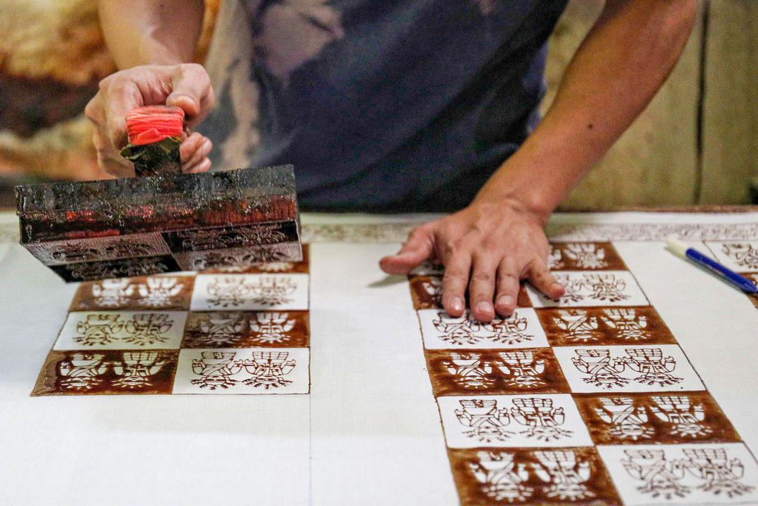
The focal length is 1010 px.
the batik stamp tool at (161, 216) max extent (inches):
7.9
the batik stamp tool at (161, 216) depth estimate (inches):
28.6
